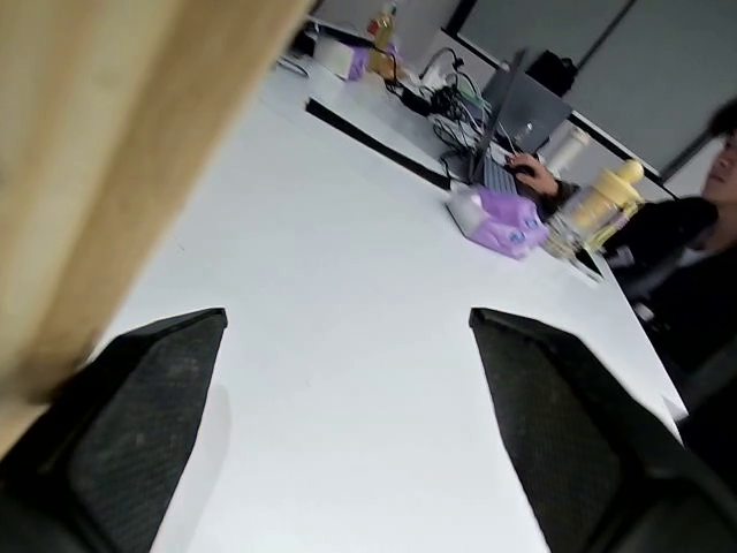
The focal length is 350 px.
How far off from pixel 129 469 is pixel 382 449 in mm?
163

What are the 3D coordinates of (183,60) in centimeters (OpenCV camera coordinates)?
(-2.5, -3.3, 4.9)

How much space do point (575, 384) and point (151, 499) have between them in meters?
0.08

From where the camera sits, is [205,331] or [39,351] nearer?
[39,351]

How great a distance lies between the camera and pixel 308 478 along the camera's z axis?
17.2 centimetres

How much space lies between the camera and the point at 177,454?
0.07m

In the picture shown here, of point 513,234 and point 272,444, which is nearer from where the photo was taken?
point 272,444

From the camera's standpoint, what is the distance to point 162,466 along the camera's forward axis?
0.07m

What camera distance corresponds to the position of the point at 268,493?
0.16m

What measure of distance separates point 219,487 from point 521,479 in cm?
13.1

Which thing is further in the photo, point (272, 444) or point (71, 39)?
point (272, 444)

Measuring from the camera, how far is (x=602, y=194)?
0.58 metres

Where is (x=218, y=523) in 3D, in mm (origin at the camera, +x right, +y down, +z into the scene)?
(-59, 92, 143)

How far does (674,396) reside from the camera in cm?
47.5

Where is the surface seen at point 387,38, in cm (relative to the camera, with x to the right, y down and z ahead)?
(6.5, -65.9, 89.4)

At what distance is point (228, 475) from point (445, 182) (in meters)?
0.56

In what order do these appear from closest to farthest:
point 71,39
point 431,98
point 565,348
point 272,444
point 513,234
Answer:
point 71,39, point 565,348, point 272,444, point 513,234, point 431,98

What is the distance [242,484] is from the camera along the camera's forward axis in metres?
0.16

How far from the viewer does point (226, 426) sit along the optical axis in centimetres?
17.1

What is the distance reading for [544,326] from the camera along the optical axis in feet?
0.25

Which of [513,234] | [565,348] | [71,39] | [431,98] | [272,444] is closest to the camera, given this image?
[71,39]

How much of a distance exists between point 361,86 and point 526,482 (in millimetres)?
889

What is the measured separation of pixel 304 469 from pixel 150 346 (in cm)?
13.2
